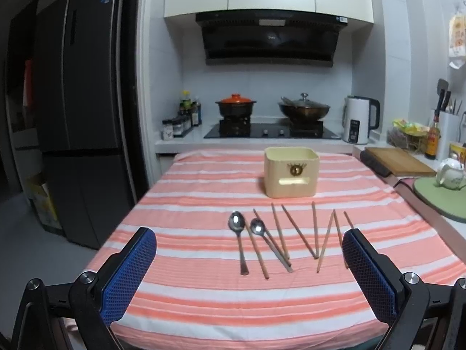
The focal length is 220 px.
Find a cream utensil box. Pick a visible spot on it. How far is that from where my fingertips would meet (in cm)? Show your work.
Where the fingertips would meet: at (247, 224), depth ≈ 13.1 cm
Cream utensil box: at (290, 169), depth ≈ 65.0 cm
Forward = object depth - fingertip depth = 65.0 - 13.1 = 51.9 cm
Right of the fingertips ≈ 12.8 cm
Down from the fingertips ≈ -2.5 cm
Distance = sqrt(forward^2 + right^2 + down^2) = sqrt(51.9^2 + 12.8^2 + (-2.5)^2) = 53.5 cm
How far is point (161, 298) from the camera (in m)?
0.32
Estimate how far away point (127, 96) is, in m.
0.94
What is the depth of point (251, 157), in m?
1.03
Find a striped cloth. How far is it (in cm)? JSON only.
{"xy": [192, 307], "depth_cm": 31.1}
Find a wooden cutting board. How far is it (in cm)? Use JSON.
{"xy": [395, 159], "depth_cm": 77.5}
